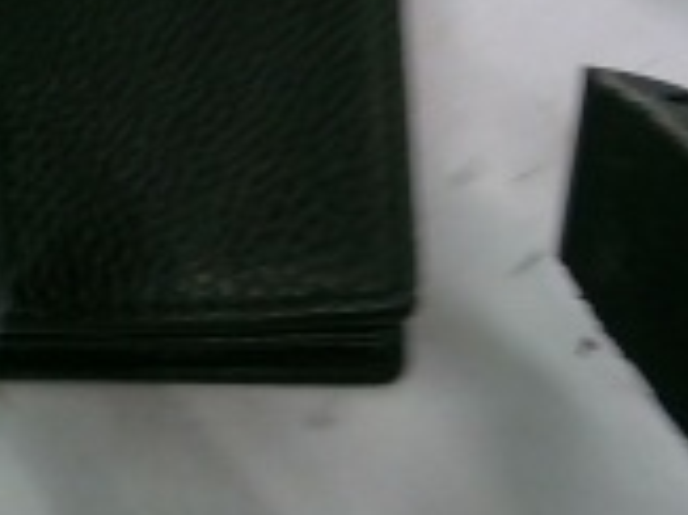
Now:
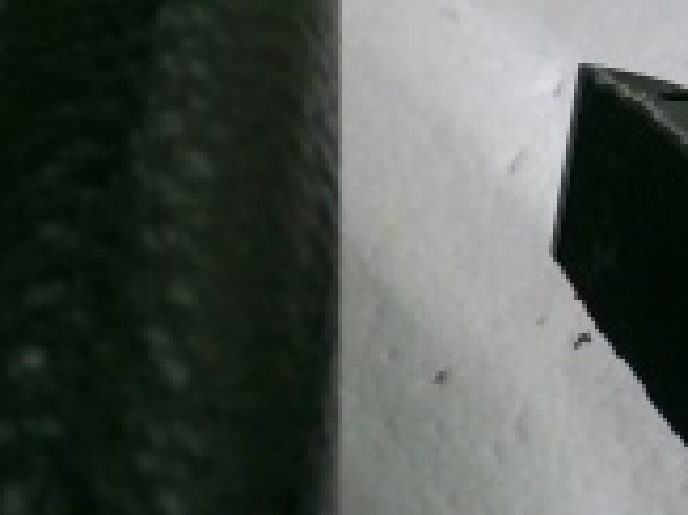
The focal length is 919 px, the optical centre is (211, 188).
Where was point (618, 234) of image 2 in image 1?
on the gripper
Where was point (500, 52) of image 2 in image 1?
out of view
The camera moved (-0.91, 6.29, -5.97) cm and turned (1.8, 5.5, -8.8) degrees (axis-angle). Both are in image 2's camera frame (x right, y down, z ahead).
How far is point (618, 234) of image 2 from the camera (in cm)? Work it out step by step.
Same point in image 1: it moves with the camera, so can't triangulate
Estimated depth ≈ 10.3 cm
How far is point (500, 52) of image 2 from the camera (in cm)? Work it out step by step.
Same point in image 1: out of view, so can't triangulate
Estimated depth ≈ 16.1 cm
